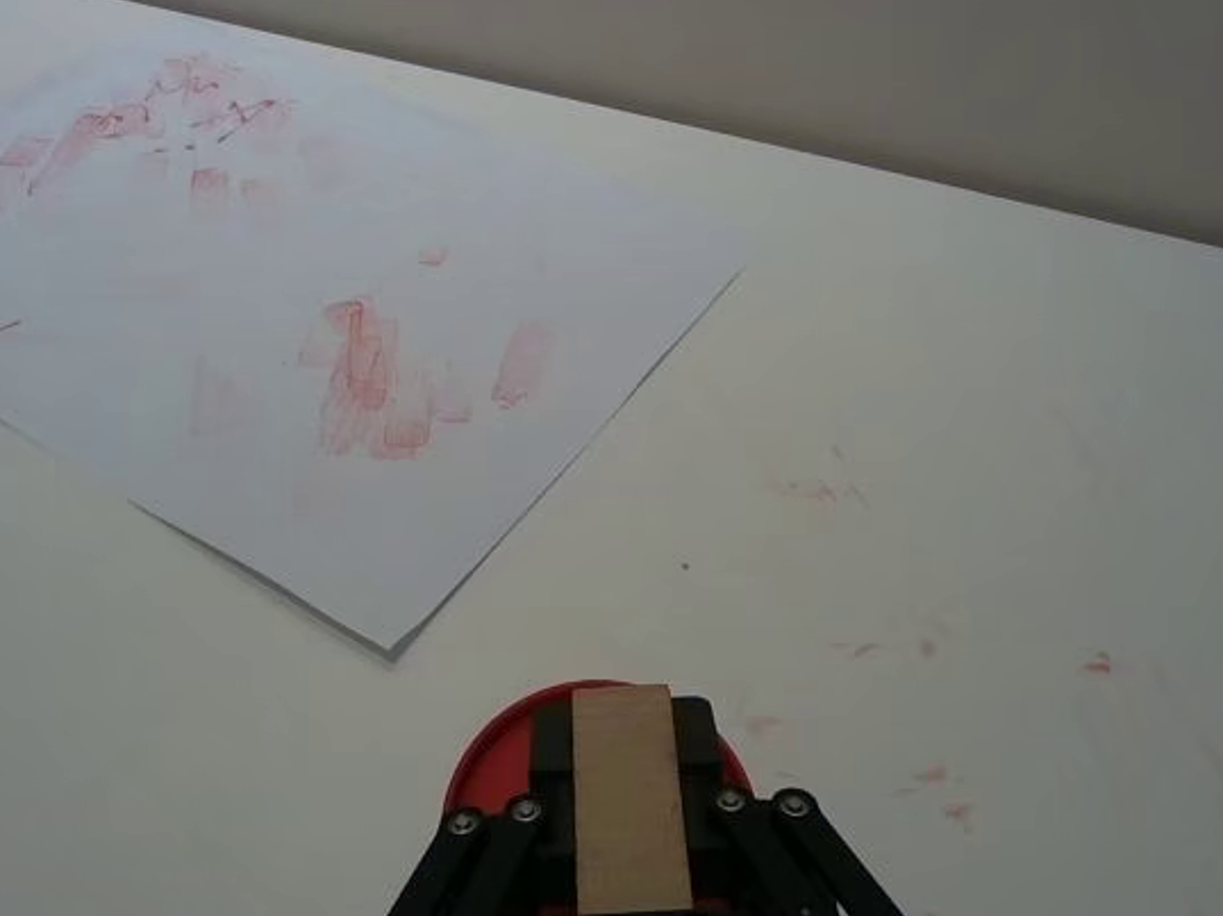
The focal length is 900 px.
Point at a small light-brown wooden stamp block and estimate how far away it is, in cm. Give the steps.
Position in the image: (628, 805)
Opposite edges: (573, 801), (680, 795)
Size in the image = sqrt((680 - 573)^2 + (801 - 795)^2) = 107 px
Real size ≈ 1.7 cm
Depth = focal length * real size / size in the image = 900 * 1.7 / 107 = 14.3 cm
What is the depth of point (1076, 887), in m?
0.188
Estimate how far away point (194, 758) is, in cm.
19.2
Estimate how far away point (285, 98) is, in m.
0.369
